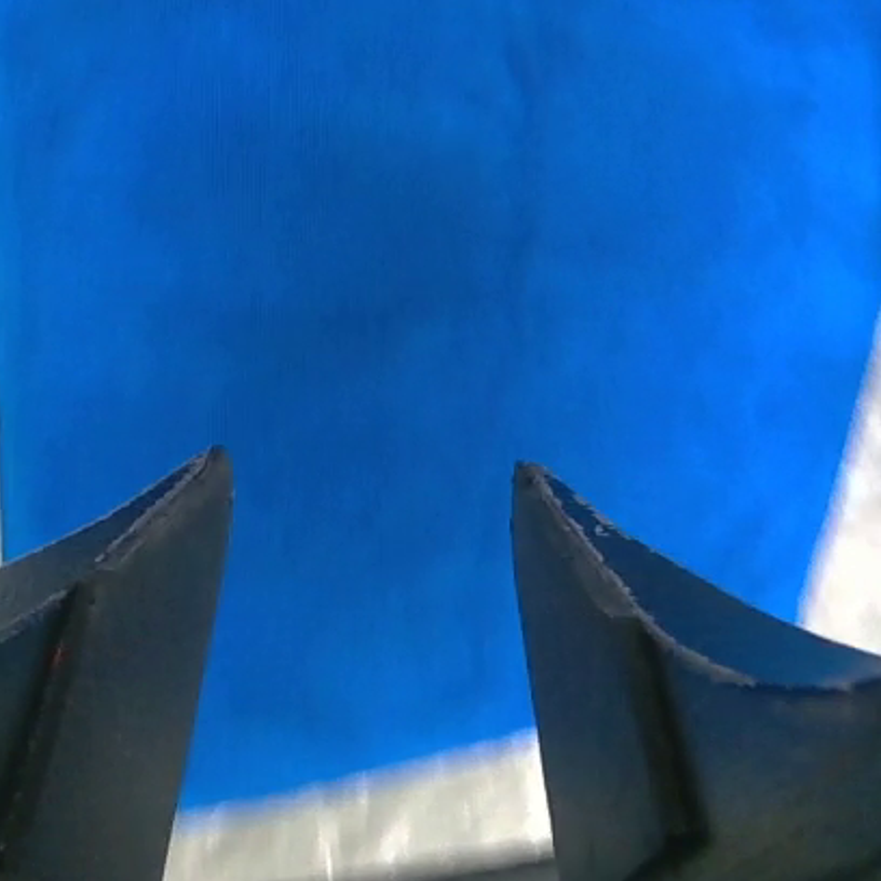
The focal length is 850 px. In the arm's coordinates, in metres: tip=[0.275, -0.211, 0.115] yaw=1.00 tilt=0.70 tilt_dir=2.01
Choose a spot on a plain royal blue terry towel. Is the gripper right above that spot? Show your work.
Plain royal blue terry towel: pixel (402, 175)
Spot straight below the gripper: (243, 345)
Error right in the image ≈ 0.045 m
Error up in the image ≈ 0.044 m
Image right, in the arm's axes = (cos(yaw), sin(yaw)) = (cos(1.00), sin(1.00)) = (0.540, 0.841)
Image up, in the arm's axes = (-sin(yaw), cos(yaw)) = (-0.841, 0.540)
Move = error right · image right + error up · image up = 0.045 · (0.540, 0.841) + 0.044 · (-0.841, 0.540) = (-0.013, 0.062) m
Goal = tip + move = (0.275, -0.211) + (-0.013, 0.062) = (0.262, -0.149) m
Distance to move = √((-0.013)² + 0.062²) = 0.063 m
Lined up (within 0.02 m)? 0.063 ≥ 0.02, so no
